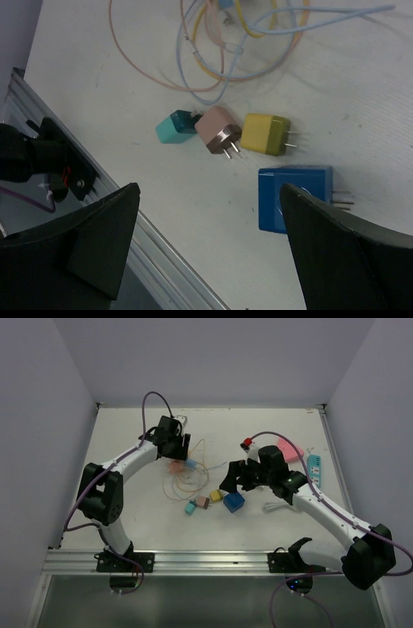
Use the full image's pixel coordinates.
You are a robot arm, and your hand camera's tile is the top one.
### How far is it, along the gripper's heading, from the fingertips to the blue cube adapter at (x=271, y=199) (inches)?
~1.5 in

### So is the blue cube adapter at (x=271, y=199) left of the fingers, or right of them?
Right

